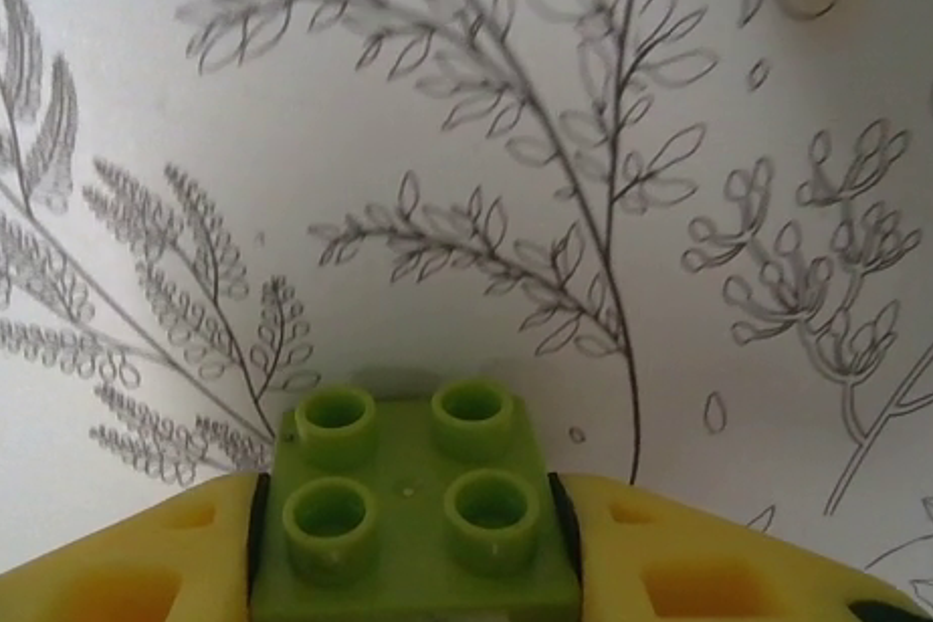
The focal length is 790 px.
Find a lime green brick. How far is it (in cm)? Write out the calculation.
Pixel: (392, 596)
Edge pixels: (261, 541), (562, 541)
Span in pixels = 562 - 261 = 301 px
Actual span ≈ 3.0 cm
Depth = focal length · actual span / span in pixels = 790 · 3.0 / 301 = 7.9 cm
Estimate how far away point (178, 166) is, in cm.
9.0
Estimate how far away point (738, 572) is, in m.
0.07
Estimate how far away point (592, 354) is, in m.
0.10
